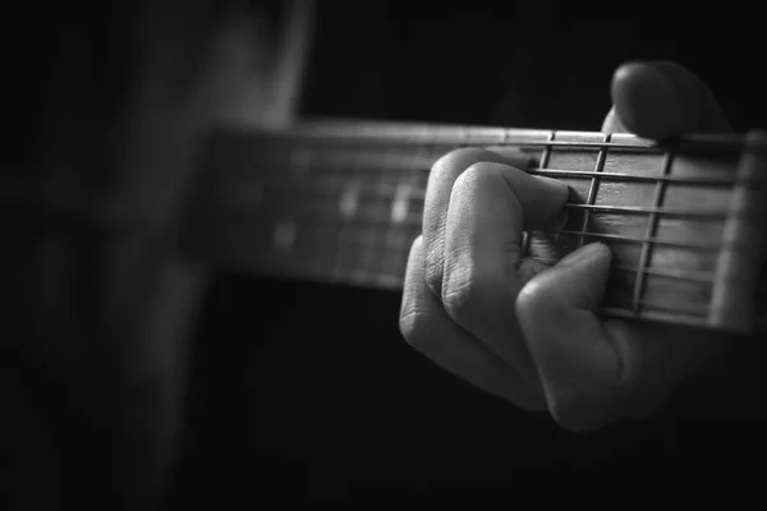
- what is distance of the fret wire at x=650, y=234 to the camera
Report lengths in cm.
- 31.3 centimetres
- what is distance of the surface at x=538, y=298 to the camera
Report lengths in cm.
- 30.2 centimetres
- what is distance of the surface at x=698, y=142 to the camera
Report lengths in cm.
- 31.1 centimetres
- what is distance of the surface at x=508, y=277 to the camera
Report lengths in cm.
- 31.5 centimetres
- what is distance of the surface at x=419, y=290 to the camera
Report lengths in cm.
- 35.4 centimetres
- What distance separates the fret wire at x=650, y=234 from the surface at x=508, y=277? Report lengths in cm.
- 3.9 centimetres
